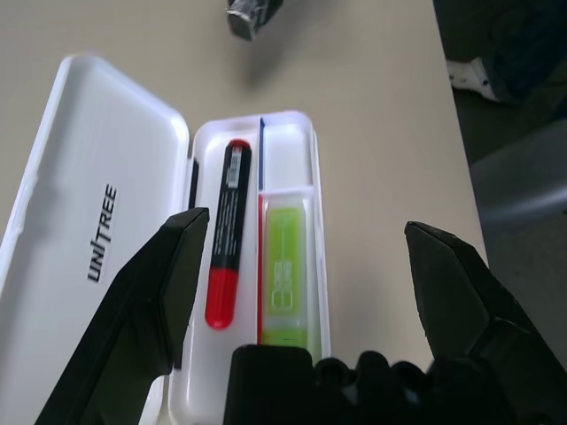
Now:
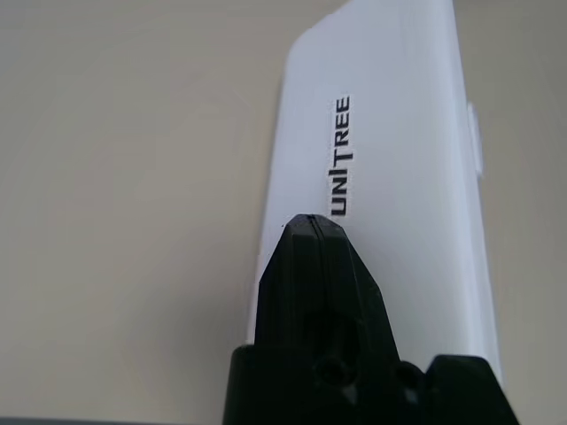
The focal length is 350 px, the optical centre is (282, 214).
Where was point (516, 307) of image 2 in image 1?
[390, 302]
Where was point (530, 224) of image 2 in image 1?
[391, 233]
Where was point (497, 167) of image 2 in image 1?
[361, 193]
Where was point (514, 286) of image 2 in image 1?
[386, 286]
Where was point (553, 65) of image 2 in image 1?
[390, 96]
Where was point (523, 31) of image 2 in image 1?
[364, 73]
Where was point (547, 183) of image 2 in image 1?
[400, 196]
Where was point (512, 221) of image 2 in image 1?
[378, 234]
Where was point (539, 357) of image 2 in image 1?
[411, 335]
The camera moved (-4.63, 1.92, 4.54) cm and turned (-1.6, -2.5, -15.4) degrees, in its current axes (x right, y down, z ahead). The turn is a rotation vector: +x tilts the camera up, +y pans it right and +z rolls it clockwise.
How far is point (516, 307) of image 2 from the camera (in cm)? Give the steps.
Match in image 1: (390, 302)
Lens distortion: small
With the camera's turn undone = (390, 302) rotated by (1.6, 2.5, 15.4) degrees = (380, 320)
Shift in x = 380 - 516 = -136 px
Pixels from centre = 380 - 282 = 98 px
Depth = (focal length · move right - pixels from centre · move ahead) / shift = (350 · (-4.63) - 98 · 4.54) / (-136) = (-1620.5 - 444.92) / (-136) = -2065.42 / (-136) = 15.2 cm
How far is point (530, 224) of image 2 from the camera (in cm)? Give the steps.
Match in image 1: (391, 233)
Lens distortion: small
With the camera's turn undone = (391, 233) rotated by (1.6, 2.5, 15.4) degrees = (400, 254)
Shift in x = 400 - 530 = -130 px
Pixels from centre = 400 - 282 = 118 px
Depth = (focal length · move right - pixels from centre · move ahead) / shift = (350 · (-4.63) - 118 · 4.54) / (-130) = (-1620.5 - 535.72) / (-130) = -2156.22 / (-130) = 16.6 cm
